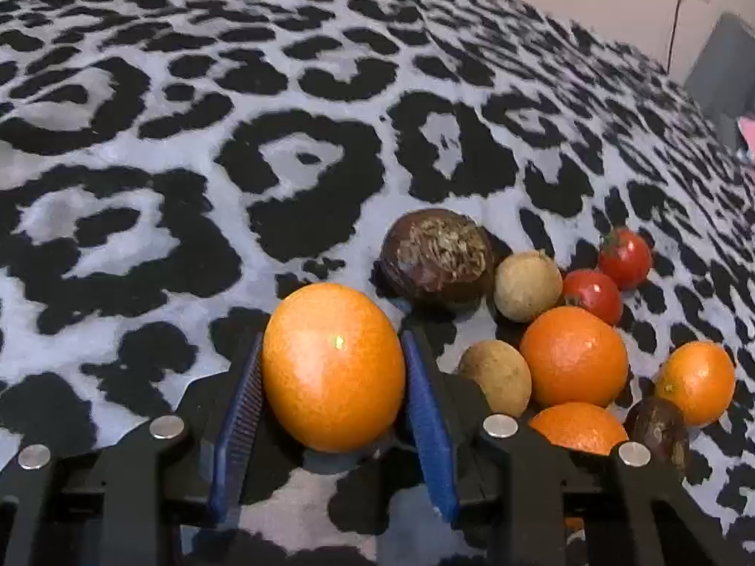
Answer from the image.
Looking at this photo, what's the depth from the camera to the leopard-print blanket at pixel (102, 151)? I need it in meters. Approx. 0.16 meters.
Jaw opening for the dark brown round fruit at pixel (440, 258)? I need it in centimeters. Approx. 4 centimeters.
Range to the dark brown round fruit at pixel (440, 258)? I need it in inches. Approx. 6 inches.
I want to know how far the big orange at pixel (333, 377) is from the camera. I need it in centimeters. Approx. 10 centimeters.
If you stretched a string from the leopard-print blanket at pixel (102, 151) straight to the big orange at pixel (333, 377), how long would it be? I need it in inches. Approx. 5 inches.
